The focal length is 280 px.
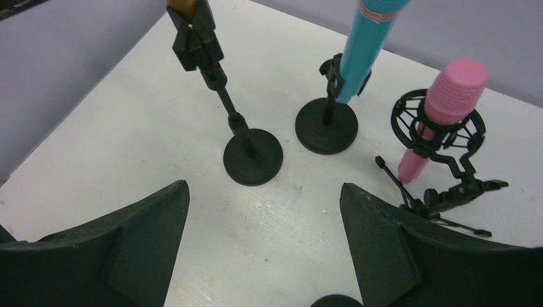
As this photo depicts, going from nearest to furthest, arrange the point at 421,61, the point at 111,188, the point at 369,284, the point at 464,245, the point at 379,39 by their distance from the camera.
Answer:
the point at 464,245
the point at 369,284
the point at 379,39
the point at 111,188
the point at 421,61

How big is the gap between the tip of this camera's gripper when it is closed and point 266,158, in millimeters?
351

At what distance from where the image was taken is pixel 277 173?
19.77 inches

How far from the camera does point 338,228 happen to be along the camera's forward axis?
1.490 ft

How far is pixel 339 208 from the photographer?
46.6cm

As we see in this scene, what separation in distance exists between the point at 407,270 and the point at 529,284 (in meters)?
0.035

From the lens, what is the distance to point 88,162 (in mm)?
557

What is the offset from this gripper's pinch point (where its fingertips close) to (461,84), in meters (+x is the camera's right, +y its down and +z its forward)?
(0.177, -0.080, 0.099)

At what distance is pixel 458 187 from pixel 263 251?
11.56 inches

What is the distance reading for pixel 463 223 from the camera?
0.434 m

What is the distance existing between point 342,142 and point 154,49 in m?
0.488

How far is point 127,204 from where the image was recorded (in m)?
0.513

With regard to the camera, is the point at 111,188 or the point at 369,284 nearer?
the point at 369,284

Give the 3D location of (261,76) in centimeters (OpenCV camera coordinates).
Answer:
(-1.7, -16.2, 58.8)

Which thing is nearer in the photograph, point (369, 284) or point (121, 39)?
point (369, 284)

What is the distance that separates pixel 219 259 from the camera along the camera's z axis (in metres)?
0.457

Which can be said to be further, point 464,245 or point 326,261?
point 326,261

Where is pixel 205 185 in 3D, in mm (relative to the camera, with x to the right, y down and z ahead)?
(-118, 59, 510)

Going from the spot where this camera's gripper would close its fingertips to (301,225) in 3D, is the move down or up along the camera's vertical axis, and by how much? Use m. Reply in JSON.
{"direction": "down", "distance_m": 0.102}

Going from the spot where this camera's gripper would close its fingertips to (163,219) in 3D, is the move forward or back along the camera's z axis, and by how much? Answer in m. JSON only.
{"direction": "back", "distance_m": 0.036}

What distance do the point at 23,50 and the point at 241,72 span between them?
1.364ft

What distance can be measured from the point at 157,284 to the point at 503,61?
2.013ft

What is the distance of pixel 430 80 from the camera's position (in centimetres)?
54.0

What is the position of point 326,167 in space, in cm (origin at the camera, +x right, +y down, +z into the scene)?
(10.1, 2.5, 49.6)

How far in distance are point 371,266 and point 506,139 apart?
1.750ft

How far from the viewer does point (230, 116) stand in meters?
0.369

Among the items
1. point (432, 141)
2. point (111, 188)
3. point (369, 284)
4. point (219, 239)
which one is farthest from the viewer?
point (111, 188)
